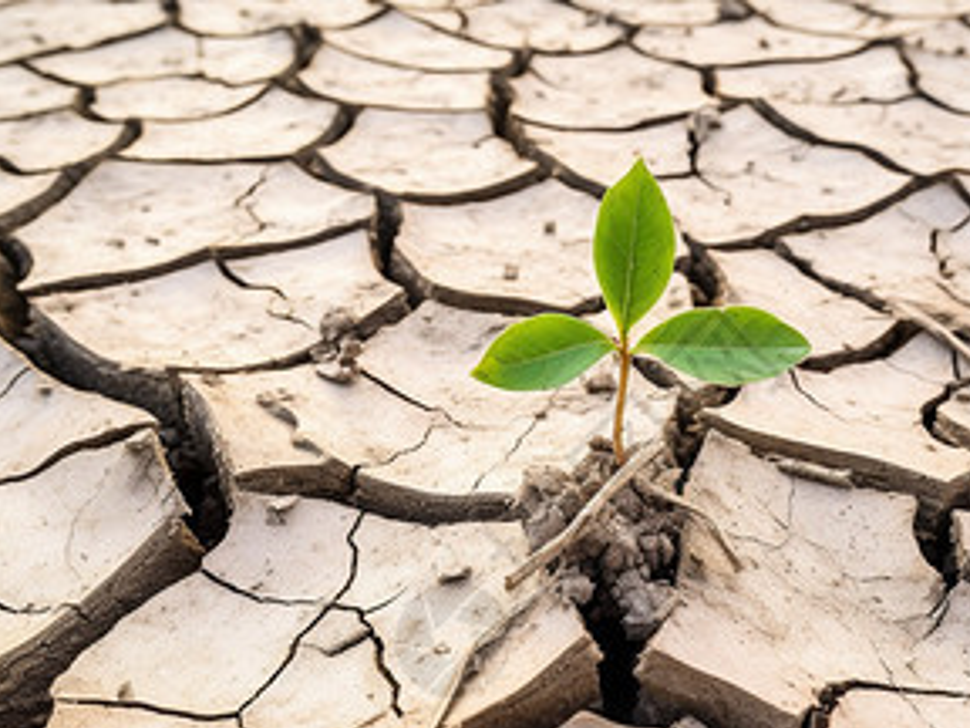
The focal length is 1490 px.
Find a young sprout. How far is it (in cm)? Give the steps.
Position in the image: (631, 301)
Edge pixels: (490, 345), (796, 331)
Size in the image = √((796 − 490)² + (345 − 331)²) = 306 px
Actual size ≈ 7.9 cm
Distance from the camera = focal length × actual size ÷ size in the image = 1490 × 7.9 ÷ 306 = 38.5 cm
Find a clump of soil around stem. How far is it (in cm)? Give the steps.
Position in the image: (611, 540)
Edge pixels: (577, 466), (651, 635)
Size in the image = √((651 − 577)² + (635 − 466)²) = 184 px
Actual size ≈ 5.0 cm
Distance from the camera = focal length × actual size ÷ size in the image = 1490 × 5.0 ÷ 184 = 40.5 cm
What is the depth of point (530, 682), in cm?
38.1
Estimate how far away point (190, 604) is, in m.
0.420
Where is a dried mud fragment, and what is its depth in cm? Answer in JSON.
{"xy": [298, 692], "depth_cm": 39.3}
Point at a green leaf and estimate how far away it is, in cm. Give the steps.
Position in the image: (634, 247)
Edge pixels: (628, 331), (638, 160)
Size in the image = √((638 − 628)² + (331 − 160)²) = 171 px
Actual size ≈ 4.4 cm
Distance from the camera = focal length × actual size ÷ size in the image = 1490 × 4.4 ÷ 171 = 38.3 cm
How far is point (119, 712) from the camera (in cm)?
38.8
